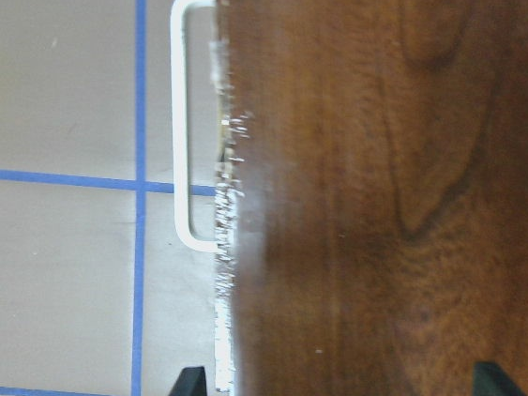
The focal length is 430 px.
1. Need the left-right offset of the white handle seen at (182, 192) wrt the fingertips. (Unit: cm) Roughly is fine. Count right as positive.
-14
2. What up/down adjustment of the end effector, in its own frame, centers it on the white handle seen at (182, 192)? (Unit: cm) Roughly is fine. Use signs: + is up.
5
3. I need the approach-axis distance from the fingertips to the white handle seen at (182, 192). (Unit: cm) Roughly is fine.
29
